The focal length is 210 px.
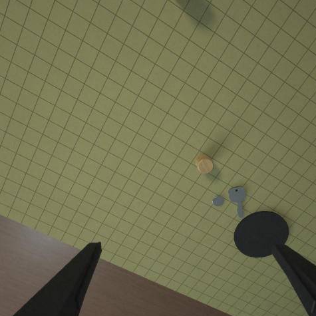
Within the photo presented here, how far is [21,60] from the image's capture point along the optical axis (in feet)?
0.894

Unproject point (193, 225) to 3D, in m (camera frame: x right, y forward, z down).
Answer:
(0.059, 0.352, 0.112)

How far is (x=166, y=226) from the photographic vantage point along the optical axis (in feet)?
1.154

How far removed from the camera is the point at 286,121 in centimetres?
30.0

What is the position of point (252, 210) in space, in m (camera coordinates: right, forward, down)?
(0.152, 0.344, 0.085)

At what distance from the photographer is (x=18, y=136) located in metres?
0.303

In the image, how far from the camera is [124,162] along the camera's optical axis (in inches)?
12.47

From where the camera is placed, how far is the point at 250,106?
0.962ft

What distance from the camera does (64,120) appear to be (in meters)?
0.296

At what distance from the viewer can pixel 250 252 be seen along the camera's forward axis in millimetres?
366

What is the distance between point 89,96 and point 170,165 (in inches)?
5.78

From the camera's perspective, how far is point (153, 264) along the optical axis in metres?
0.376

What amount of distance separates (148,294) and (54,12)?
4.578 ft

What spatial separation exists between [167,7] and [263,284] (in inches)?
18.53

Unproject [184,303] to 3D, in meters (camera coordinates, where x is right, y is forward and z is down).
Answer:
(0.159, 1.280, 0.868)

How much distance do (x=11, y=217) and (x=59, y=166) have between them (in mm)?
124
